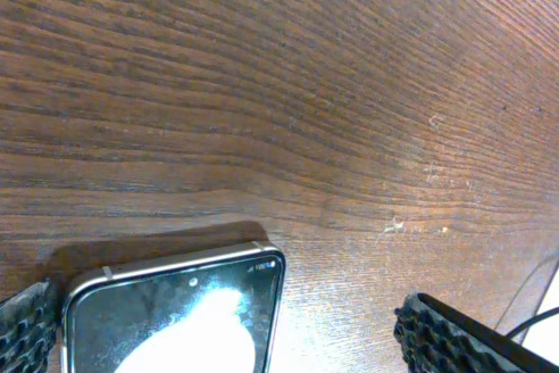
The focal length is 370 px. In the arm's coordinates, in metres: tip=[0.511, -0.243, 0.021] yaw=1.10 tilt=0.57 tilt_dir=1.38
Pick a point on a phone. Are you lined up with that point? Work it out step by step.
Phone: at (170, 315)
Spot straight below the gripper: (198, 274)
Offset right in the image ~ -0.010 m
Offset up in the image ~ -0.012 m
Image right, in the arm's axes = (cos(yaw), sin(yaw)) = (cos(1.10), sin(1.10)) = (0.454, 0.891)
Image up, in the arm's axes = (-sin(yaw), cos(yaw)) = (-0.891, 0.454)
Move = offset right * image right + offset up * image up = -0.010 * (0.454, 0.891) + (-0.012) * (-0.891, 0.454) = (0.006, -0.014) m
Goal = tip + move = (0.511, -0.243) + (0.006, -0.014) = (0.517, -0.257) m
Length of the move = sqrt(0.006**2 + (-0.014)**2) = 0.015 m
Lined up (within 0.02 m)? 0.015 < 0.02, so yes
